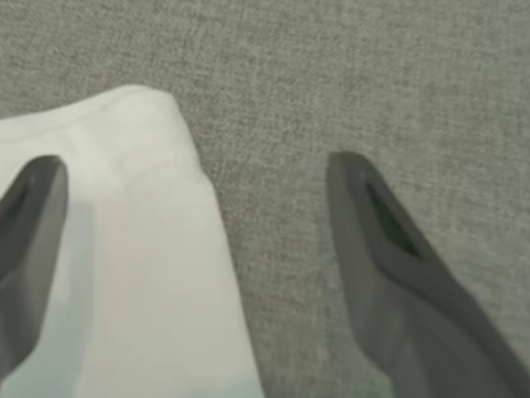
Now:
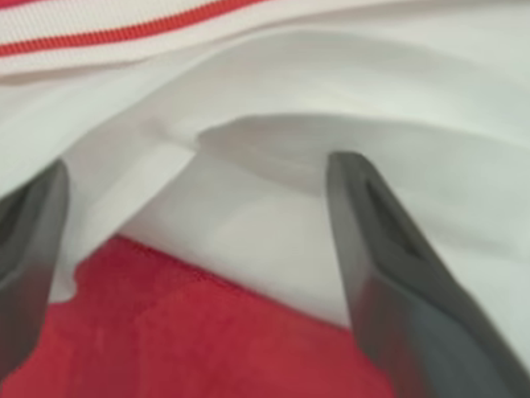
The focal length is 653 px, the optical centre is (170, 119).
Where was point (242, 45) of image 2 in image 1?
out of view
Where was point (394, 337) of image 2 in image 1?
on the gripper
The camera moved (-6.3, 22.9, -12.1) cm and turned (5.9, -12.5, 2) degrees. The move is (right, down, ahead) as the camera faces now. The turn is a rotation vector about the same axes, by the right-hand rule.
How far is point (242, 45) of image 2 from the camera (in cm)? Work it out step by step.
Same point in image 1: out of view, so can't triangulate
Depth ≈ 11.6 cm
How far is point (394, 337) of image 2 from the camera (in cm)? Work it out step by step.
Same point in image 1: it moves with the camera, so can't triangulate
Depth ≈ 7.8 cm
